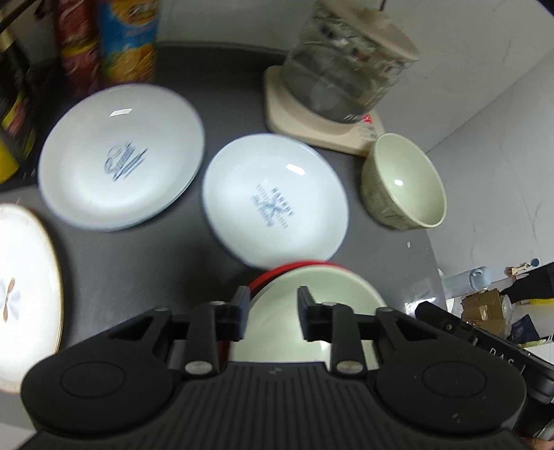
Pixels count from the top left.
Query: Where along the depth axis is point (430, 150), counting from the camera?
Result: It's roughly 87.9 cm from the lens.
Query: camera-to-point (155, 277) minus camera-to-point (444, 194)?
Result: About -10.4 cm.
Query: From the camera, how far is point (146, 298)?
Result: It's roughly 22.5 cm from the lens.
